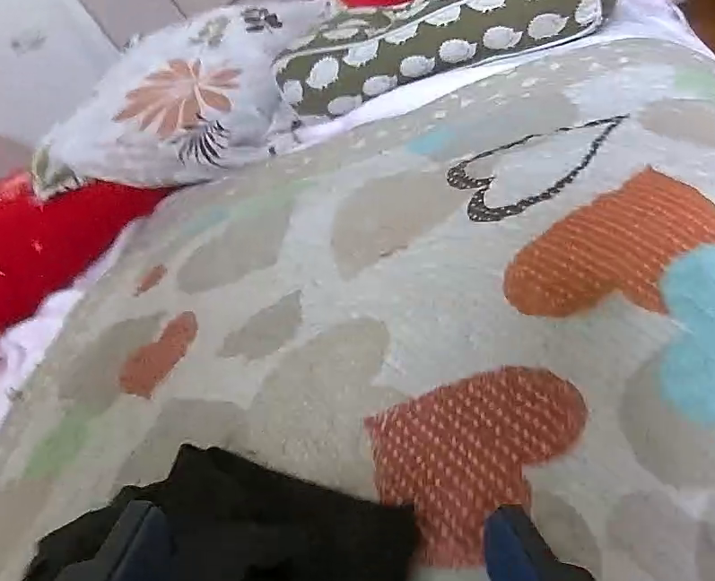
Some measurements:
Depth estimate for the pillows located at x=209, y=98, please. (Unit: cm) 72.7 centimetres
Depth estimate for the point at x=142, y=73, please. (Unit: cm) 76.8 centimetres
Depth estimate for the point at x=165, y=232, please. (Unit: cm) 65.4 centimetres
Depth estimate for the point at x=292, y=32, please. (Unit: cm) 81.2 centimetres
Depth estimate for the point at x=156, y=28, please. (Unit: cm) 218.5 centimetres
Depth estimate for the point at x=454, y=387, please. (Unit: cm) 23.4 centimetres
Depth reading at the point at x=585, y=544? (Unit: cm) 15.7 centimetres
